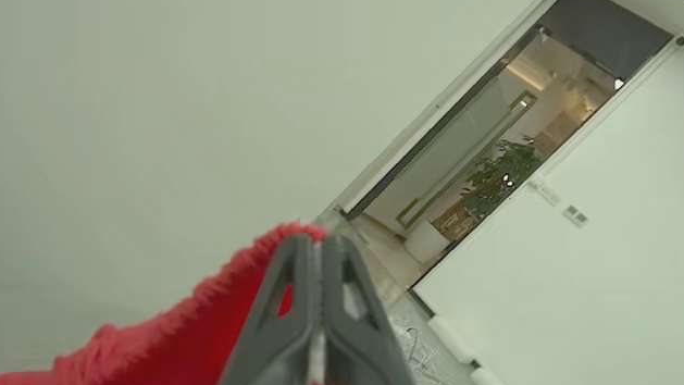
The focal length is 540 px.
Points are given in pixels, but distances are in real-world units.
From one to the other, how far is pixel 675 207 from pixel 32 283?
3.704 meters

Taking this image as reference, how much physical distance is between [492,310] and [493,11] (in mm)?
2940

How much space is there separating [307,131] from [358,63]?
153 millimetres

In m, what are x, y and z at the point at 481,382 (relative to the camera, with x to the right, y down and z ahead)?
(0.895, 1.222, 3.417)

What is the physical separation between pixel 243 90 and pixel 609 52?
3416 millimetres

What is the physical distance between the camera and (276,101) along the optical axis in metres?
0.908

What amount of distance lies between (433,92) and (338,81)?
283 mm

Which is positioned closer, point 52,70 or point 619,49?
point 52,70

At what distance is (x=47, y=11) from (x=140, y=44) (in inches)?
4.86

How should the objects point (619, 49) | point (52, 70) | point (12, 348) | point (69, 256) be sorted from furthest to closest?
point (619, 49) > point (69, 256) > point (52, 70) > point (12, 348)

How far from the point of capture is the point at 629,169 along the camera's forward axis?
144.02 inches

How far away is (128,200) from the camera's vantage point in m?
0.844

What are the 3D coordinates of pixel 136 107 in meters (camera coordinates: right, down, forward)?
(-0.290, -0.121, 0.740)

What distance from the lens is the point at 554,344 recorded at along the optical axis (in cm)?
349.0

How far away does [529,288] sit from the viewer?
366.1 centimetres

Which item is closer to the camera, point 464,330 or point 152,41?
point 152,41

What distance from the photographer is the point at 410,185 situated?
4.853m

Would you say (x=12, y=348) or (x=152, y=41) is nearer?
(x=12, y=348)

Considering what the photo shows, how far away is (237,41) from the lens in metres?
0.780

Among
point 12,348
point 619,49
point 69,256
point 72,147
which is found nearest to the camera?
point 12,348

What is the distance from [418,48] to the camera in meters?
1.053

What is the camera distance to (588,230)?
363.1cm

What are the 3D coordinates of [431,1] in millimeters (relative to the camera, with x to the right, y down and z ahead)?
(159, -341, 987)
